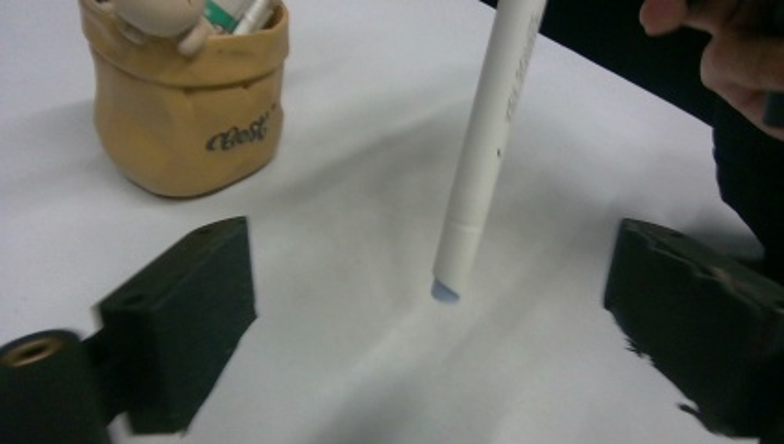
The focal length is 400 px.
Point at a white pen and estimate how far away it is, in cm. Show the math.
Pixel: (494, 97)
Edge pixels: (465, 143), (502, 153)
Size in pixels = √((502 - 465)² + (153 - 143)²) = 38 px
Real size ≈ 1.2 cm
Distance = focal length × real size / size in pixels = 400 × 1.2 / 38 = 12.6 cm
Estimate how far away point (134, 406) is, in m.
0.064
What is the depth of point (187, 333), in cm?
6.8
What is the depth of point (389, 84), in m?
0.316
